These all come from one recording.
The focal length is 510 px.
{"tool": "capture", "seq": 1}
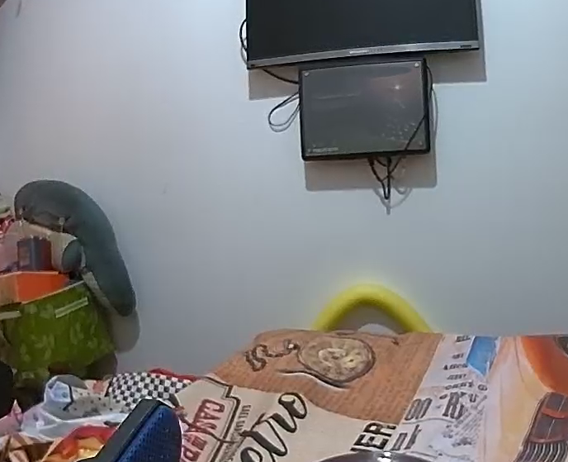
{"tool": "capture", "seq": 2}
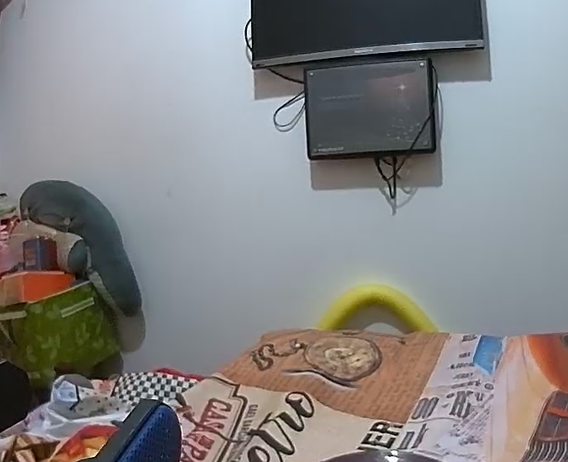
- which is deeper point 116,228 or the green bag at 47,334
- Of point 116,228 and the green bag at 47,334, the one with the larger depth is point 116,228.
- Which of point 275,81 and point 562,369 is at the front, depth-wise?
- From the camera's viewpoint, the closer of point 275,81 and point 562,369 is point 562,369.
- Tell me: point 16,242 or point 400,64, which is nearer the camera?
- Looking at point 16,242 and point 400,64, the camera sits closer to point 400,64.
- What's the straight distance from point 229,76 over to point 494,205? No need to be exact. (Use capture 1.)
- A string stretched from point 229,76 to point 494,205 would measure 3ft.
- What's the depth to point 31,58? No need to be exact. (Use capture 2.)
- From the lens, point 31,58 is about 6ft away.
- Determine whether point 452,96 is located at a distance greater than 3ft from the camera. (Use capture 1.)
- Yes.
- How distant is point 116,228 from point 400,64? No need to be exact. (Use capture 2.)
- The 3D distance between point 400,64 and point 116,228 comes to 4ft.
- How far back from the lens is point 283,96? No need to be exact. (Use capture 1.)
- From where the picture was taken, point 283,96 is about 5ft away.
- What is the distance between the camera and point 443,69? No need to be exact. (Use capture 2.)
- The estimated depth of point 443,69 from the camera is 5ft.
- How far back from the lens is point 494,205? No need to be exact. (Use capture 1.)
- The estimated depth of point 494,205 from the camera is 5ft.
